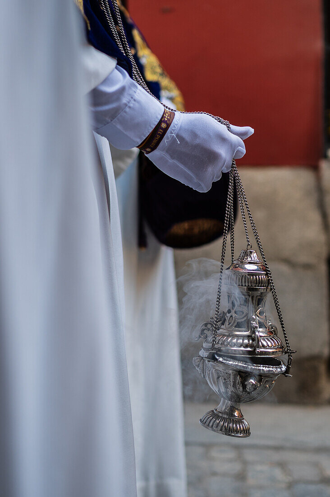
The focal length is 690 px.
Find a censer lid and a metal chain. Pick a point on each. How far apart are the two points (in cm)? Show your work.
Censer lid: at (247, 271), depth ≈ 90.5 cm
Metal chain: at (267, 268), depth ≈ 92.2 cm
Offset across the image ≈ 2.9 cm
Depth offset = 92.2 − 90.5 = 1.7 cm
Total distance = √(offset across the image² + depth offset²) = √(2.9² + 1.7²) = 3.4 cm
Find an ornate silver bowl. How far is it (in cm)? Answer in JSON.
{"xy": [236, 388], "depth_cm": 89.4}
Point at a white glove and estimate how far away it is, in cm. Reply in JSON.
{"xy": [182, 139], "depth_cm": 86.9}
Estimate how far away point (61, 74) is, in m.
0.73
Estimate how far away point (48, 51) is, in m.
0.72
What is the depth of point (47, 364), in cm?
72.2
